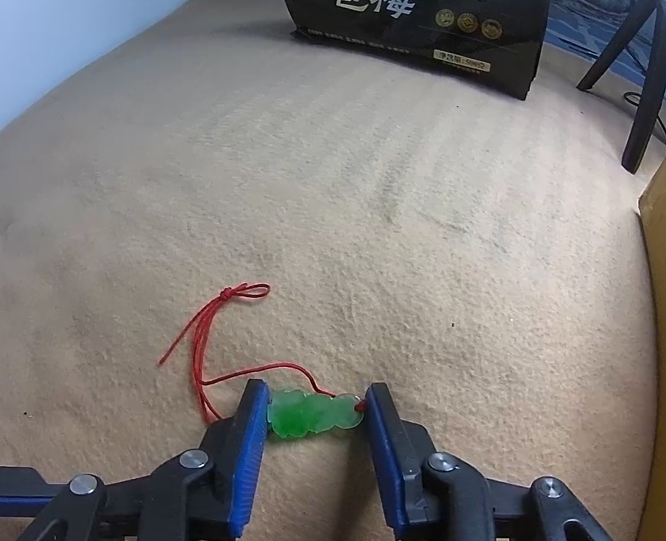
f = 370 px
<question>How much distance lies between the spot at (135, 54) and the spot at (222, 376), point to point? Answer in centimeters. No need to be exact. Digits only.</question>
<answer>43</answer>
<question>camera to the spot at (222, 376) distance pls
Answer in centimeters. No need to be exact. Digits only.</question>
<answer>13</answer>
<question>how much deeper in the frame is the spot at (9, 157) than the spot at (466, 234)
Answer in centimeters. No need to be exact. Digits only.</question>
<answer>9</answer>
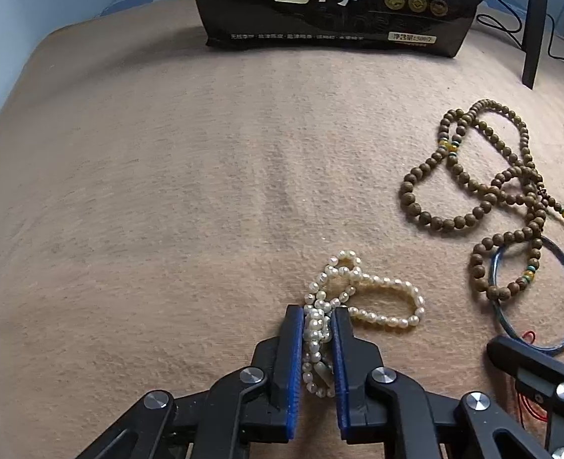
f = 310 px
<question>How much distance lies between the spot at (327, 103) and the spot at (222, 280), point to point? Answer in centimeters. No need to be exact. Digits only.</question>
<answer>13</answer>
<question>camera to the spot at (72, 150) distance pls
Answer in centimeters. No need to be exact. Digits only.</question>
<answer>18</answer>
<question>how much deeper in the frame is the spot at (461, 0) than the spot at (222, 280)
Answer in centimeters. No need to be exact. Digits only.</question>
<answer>5</answer>
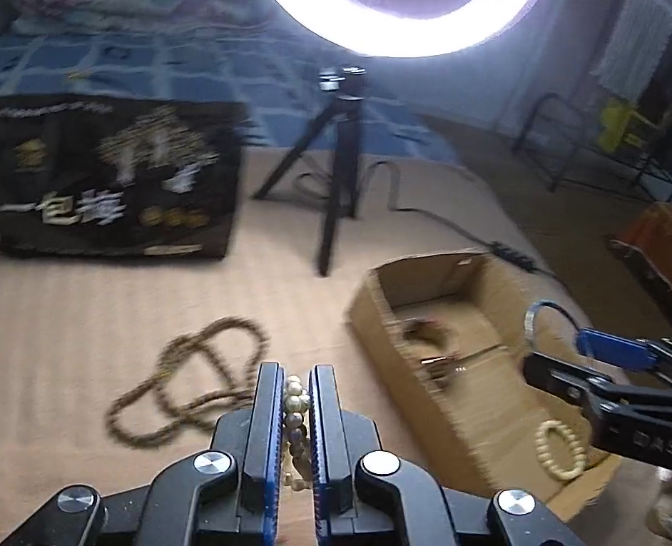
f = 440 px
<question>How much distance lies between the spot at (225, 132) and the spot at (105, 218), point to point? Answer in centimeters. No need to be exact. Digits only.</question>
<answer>13</answer>
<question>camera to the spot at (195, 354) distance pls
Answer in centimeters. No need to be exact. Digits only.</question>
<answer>33</answer>
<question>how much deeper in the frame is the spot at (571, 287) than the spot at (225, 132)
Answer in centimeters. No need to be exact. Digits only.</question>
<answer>94</answer>
